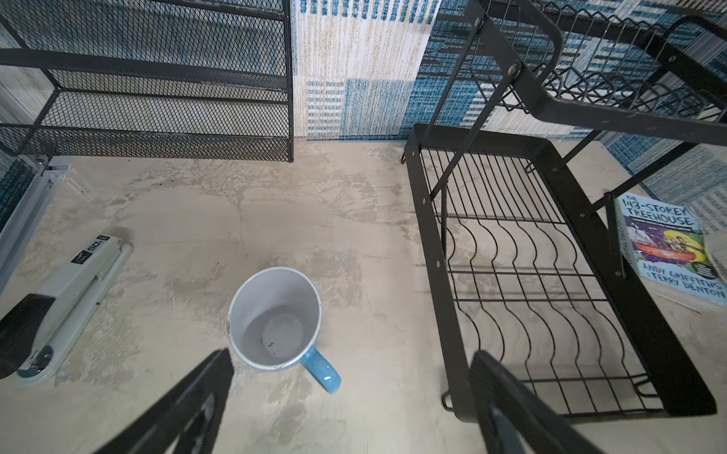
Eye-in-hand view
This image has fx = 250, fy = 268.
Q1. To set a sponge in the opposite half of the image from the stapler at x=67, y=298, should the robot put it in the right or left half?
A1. Right.

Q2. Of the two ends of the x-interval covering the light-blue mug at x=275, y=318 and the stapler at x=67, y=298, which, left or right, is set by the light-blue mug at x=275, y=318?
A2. Right.

